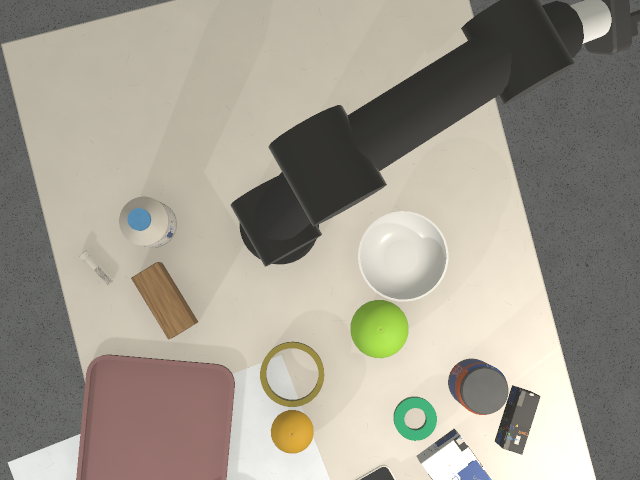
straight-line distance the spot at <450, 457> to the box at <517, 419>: 0.4 ft.
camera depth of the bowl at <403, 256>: 5.4 ft.
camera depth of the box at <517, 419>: 5.2 ft.
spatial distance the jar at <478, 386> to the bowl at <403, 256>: 0.8 ft.
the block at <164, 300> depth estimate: 5.2 ft.
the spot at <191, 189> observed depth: 5.4 ft.
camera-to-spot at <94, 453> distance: 5.4 ft.
